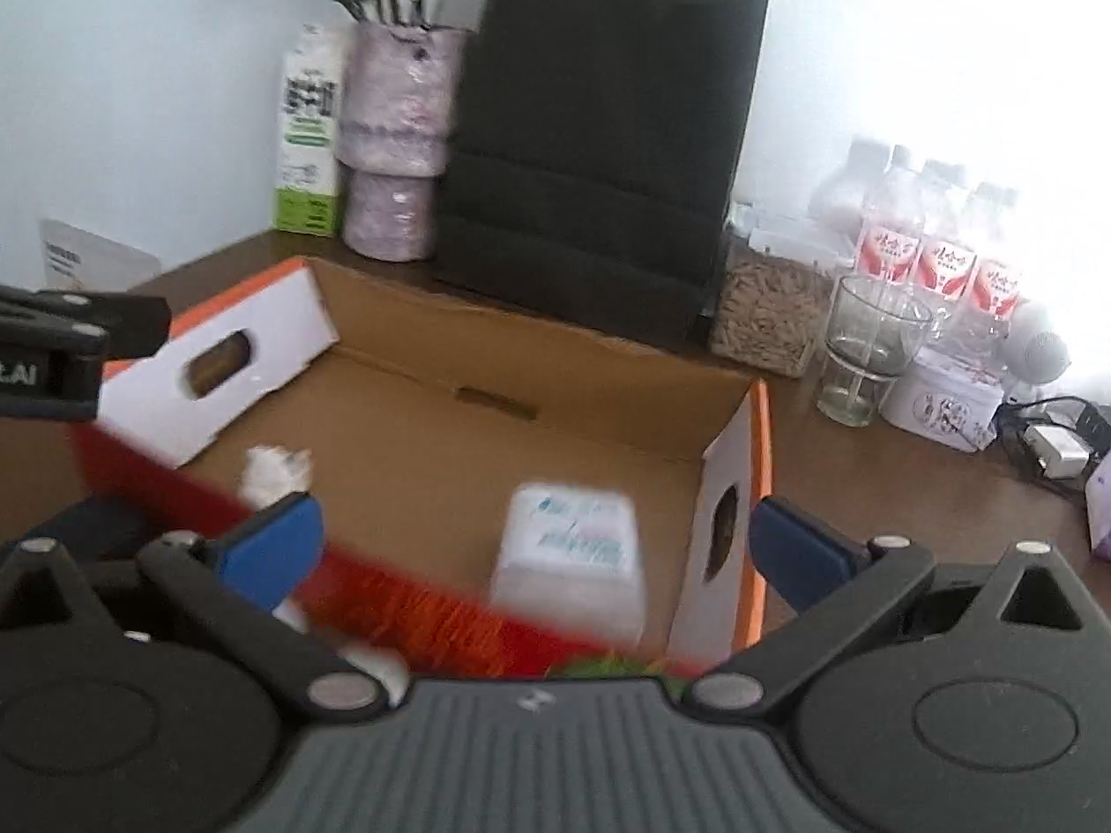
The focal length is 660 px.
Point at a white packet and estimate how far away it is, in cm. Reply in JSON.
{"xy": [572, 550], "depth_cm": 28.1}
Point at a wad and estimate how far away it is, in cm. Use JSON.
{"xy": [277, 471], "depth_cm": 33.3}
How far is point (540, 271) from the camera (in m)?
0.610
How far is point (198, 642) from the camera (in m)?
0.066
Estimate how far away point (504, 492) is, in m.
0.378
